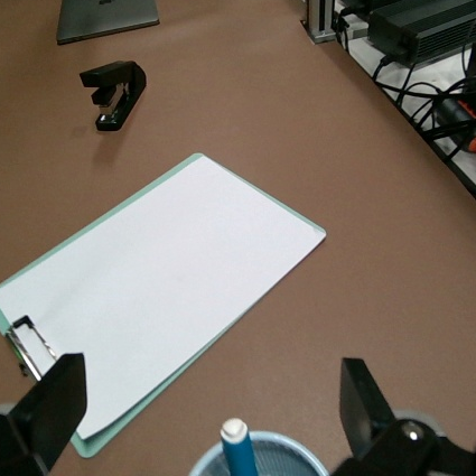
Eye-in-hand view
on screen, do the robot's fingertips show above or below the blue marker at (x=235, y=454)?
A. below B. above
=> B
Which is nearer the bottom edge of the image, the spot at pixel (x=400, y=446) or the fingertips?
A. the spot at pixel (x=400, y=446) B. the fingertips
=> A
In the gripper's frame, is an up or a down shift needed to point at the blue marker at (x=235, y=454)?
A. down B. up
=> A
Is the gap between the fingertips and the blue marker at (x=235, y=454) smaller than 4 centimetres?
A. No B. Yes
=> A
